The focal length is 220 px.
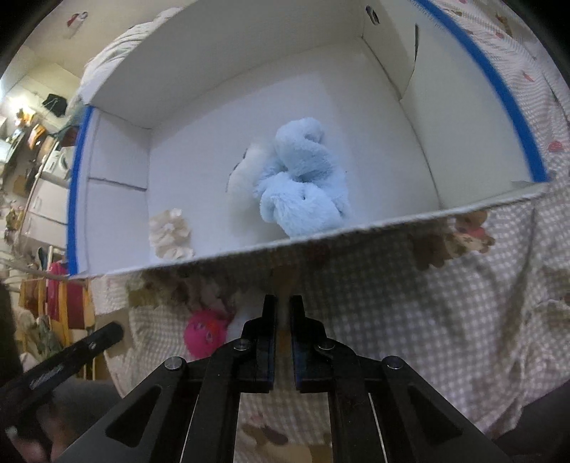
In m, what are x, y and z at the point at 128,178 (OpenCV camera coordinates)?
(-0.205, -0.090, 0.227)

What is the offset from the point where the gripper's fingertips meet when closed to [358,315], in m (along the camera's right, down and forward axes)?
(0.050, 0.010, 0.009)

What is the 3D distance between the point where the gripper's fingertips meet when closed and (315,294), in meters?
0.039

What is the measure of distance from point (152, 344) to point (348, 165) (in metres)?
0.272

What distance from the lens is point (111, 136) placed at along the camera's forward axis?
196 millimetres

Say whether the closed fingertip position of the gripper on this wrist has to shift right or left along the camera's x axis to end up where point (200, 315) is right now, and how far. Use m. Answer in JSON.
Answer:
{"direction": "left", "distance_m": 0.069}

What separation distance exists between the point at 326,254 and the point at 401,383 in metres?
0.122

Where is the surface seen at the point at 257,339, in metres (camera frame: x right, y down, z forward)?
(-0.011, 0.039, 0.087)

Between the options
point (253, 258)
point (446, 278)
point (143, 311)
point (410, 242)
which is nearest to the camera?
point (446, 278)

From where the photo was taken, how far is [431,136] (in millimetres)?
120

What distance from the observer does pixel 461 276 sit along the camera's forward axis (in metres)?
0.108

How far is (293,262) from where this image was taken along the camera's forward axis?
178mm

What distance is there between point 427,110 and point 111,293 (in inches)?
17.82

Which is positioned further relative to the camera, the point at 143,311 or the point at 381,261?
the point at 143,311

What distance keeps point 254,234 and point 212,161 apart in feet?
0.323

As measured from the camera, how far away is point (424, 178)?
0.472ft

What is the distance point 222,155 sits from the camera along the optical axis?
0.209 m

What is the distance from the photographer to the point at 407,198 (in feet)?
0.490

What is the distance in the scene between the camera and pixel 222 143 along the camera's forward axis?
8.26 inches

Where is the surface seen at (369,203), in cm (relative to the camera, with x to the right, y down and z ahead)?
(6.8, -3.4, 15.9)

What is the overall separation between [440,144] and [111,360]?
0.453m

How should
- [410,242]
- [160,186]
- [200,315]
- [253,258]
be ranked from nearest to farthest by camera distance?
[410,242]
[200,315]
[253,258]
[160,186]

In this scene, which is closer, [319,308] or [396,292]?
[396,292]

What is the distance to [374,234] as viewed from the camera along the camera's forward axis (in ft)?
0.509

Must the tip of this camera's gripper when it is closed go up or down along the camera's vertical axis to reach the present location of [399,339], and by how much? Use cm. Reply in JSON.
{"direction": "down", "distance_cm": 2.2}

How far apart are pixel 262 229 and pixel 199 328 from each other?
9.8 cm

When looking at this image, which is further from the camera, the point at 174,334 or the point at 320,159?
the point at 174,334
